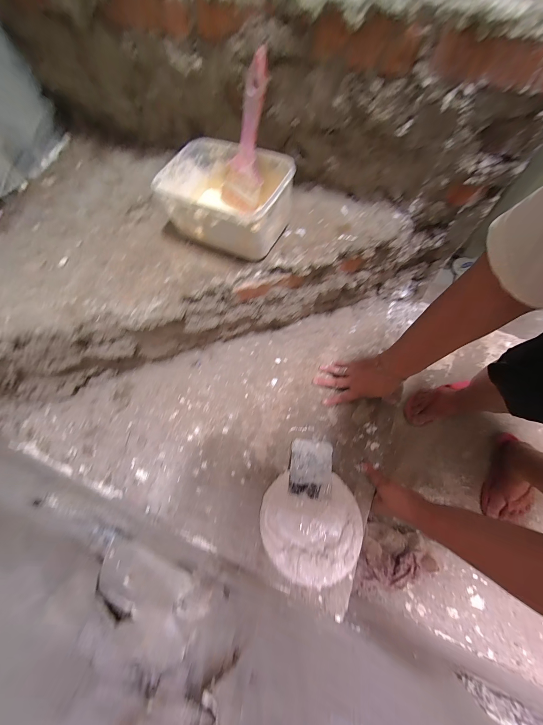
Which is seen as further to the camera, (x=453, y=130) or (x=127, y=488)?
(x=127, y=488)

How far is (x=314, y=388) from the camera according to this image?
0.542m

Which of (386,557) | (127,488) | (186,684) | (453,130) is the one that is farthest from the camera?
(386,557)

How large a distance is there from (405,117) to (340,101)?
89mm

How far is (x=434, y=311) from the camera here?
369mm

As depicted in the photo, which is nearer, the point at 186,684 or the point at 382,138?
the point at 186,684

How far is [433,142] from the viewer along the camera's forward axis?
1.143 ft

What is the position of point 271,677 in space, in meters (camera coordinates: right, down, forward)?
(0.000, 0.275, 0.218)

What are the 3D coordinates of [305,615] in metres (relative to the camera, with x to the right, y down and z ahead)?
(0.049, 0.359, 0.355)

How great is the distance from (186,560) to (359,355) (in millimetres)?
486

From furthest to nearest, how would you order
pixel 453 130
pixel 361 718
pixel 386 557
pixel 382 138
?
pixel 386 557 → pixel 382 138 → pixel 453 130 → pixel 361 718

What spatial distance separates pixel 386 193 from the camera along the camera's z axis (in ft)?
1.401

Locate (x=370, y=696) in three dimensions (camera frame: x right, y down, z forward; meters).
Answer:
(0.101, 0.338, 0.253)

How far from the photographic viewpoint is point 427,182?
394mm

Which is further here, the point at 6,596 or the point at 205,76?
the point at 205,76

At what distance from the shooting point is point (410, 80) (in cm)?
31.0

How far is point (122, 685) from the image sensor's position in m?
0.172

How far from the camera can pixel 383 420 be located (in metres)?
0.517

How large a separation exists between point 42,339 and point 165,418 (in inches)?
9.49

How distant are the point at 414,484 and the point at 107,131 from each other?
109.5 cm

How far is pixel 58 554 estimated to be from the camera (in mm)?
264

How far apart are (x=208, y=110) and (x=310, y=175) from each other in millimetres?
192

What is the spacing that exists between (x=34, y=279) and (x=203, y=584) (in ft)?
1.688
